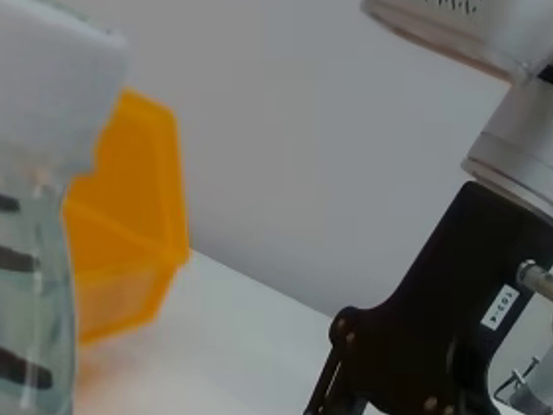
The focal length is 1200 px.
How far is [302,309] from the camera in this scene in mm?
807

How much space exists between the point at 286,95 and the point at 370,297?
157 millimetres

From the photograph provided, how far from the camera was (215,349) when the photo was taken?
2.150 feet

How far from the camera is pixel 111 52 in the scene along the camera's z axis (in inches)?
5.44

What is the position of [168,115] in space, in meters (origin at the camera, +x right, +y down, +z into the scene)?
(-0.051, -0.043, 0.562)

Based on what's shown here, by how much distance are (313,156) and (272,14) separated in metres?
0.10

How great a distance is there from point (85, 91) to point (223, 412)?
1.459 feet

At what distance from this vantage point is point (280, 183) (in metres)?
0.87

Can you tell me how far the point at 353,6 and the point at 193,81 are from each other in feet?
0.41

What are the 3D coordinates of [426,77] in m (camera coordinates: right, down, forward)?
(0.103, -0.090, 0.841)

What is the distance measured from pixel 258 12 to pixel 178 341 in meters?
0.31

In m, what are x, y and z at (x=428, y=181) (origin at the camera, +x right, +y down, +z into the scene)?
(0.106, -0.018, 0.846)

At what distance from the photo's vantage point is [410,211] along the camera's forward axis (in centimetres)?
85.0

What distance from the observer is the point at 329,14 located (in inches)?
33.51

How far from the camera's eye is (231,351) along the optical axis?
66.3cm

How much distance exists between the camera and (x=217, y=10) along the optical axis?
86.7 centimetres

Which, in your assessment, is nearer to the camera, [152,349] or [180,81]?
[152,349]

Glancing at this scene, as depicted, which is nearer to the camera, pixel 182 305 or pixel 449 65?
pixel 182 305

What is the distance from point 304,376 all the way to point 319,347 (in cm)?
7.0

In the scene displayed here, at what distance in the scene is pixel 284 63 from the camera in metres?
0.86
